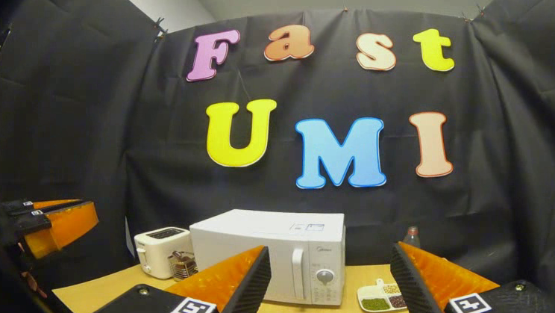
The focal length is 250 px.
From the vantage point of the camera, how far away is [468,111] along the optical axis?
73.0 cm

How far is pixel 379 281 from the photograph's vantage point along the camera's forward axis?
0.597 metres

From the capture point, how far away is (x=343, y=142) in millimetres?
874

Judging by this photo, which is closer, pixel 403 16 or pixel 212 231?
pixel 212 231

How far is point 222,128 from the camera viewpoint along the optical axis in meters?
0.989

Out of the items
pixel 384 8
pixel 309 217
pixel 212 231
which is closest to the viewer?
pixel 212 231

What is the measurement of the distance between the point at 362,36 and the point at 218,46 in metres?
0.701

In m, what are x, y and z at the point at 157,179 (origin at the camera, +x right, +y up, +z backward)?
(-0.586, -0.127, -1.048)

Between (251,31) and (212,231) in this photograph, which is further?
(251,31)

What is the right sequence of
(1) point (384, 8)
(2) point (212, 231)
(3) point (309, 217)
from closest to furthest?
(2) point (212, 231) → (3) point (309, 217) → (1) point (384, 8)

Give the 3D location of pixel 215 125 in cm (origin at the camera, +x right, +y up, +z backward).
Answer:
(-26.9, 14.5, -99.8)

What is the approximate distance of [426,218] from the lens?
75.3 cm

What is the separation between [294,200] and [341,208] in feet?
0.596

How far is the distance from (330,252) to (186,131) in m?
0.850

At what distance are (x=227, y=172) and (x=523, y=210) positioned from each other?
1172 mm

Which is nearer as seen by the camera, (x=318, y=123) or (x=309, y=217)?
(x=309, y=217)

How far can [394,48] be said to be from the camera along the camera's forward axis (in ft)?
2.814

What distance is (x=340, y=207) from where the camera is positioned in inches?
33.47

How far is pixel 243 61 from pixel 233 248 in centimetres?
88.4

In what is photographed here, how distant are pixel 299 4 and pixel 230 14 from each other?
0.818m

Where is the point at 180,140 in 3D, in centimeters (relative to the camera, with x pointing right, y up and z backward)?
(-45.6, 7.7, -103.9)

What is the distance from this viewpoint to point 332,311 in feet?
1.520

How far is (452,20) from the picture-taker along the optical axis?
2.546ft
